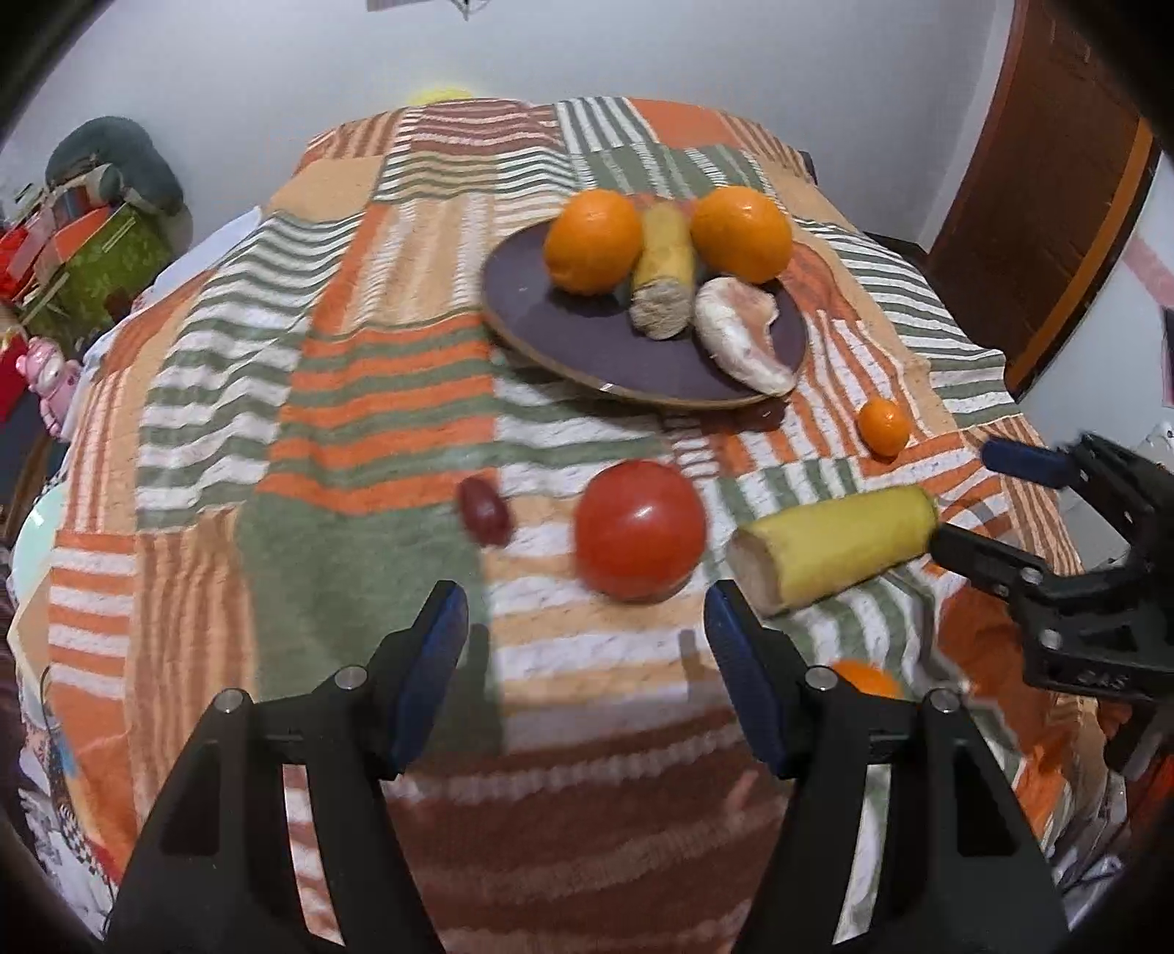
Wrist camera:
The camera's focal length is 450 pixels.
Q: Held up as a printed transparency and seen from its reverse side, which side of the small mandarin located at (883, 426) would the dark red grape located at (485, 512) be on, left or right?
A: right
Q: Sweeping your eyes left to right across the picture, which one do you see second, the dark red grape located at (485, 512) or the small mandarin located at (883, 426)?
A: the small mandarin
